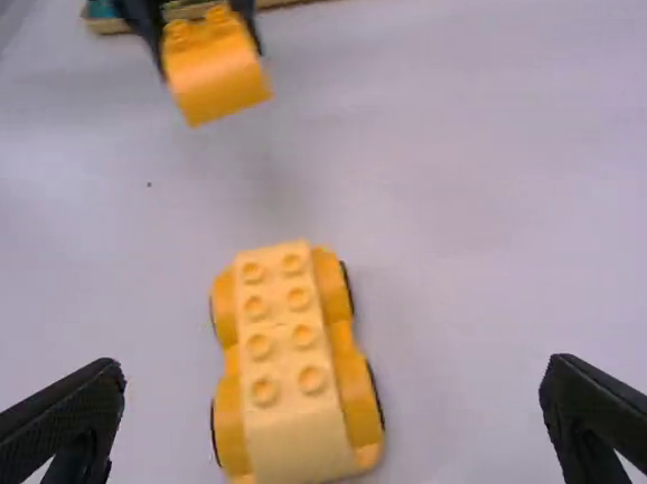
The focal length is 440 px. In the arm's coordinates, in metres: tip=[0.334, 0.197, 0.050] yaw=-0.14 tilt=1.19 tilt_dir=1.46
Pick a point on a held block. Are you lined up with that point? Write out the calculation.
Held block: at (214, 69)
Going straight down, the gripper lands at: (350, 457)
Error right in the picture ≈ -0.041 m
Error up in the picture ≈ 0.103 m
Picture right, in the arm's axes = (cos(yaw), sin(yaw)) = (cos(-0.14), sin(-0.14)) = (0.990, -0.140)
Picture up, in the arm's axes = (-sin(yaw), cos(yaw)) = (0.140, 0.990)
Move = error right × picture right + error up × picture up = -0.041 × (0.990, -0.140) + 0.103 × (0.140, 0.990) = (-0.026, 0.108) m
Goal = tip + move = (0.334, 0.197) + (-0.026, 0.108) = (0.308, 0.305) m
Distance to move = √((-0.026)² + 0.108²) = 0.111 m
Lined up (within 0.02 m)? 0.111 ≥ 0.02, so no
